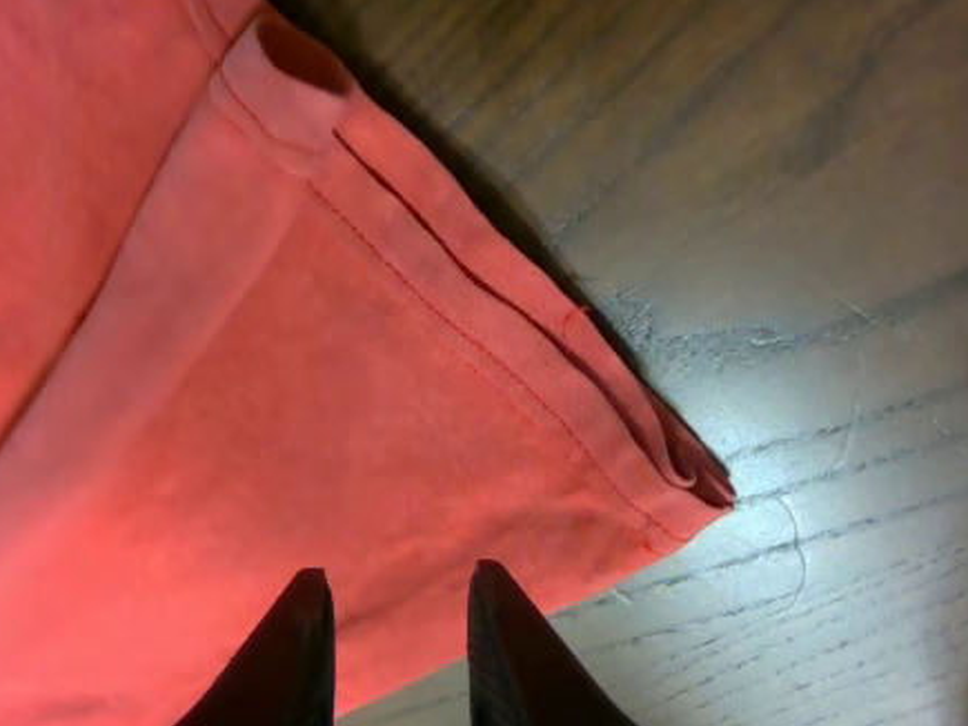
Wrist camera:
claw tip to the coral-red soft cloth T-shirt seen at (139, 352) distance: 5.3 in
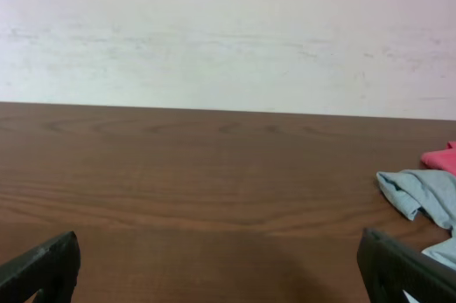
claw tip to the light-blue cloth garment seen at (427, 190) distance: 14.7 in
